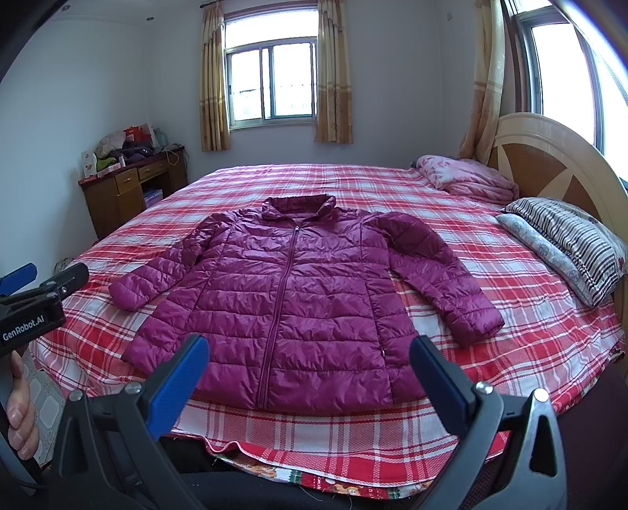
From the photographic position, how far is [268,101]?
2.048m

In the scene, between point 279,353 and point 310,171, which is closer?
point 279,353

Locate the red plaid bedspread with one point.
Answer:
(510, 345)

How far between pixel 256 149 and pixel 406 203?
201.0 cm

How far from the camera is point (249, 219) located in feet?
2.047

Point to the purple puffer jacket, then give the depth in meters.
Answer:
(298, 294), 0.371 meters

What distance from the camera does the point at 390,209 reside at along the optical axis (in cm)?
74.5

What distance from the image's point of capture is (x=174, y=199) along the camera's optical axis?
974mm

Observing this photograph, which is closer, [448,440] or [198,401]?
[448,440]

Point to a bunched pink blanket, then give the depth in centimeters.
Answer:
[467, 177], 91.7 centimeters

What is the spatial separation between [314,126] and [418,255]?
214.5 centimetres

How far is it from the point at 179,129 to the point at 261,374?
2.941m

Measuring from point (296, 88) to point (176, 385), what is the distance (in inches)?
104.68

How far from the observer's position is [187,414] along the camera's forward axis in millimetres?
239

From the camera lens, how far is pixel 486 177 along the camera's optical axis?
0.899 metres

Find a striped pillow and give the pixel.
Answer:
[569,235]

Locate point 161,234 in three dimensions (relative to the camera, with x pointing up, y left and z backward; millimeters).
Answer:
(105, 469, -660)

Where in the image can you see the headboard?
(550, 157)

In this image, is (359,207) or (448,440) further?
(359,207)

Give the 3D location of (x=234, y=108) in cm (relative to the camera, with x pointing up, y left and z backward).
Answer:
(174.6, 81.2, -212.1)

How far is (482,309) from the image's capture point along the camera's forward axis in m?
0.298

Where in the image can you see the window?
(271,79)

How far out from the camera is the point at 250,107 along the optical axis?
2.113 m
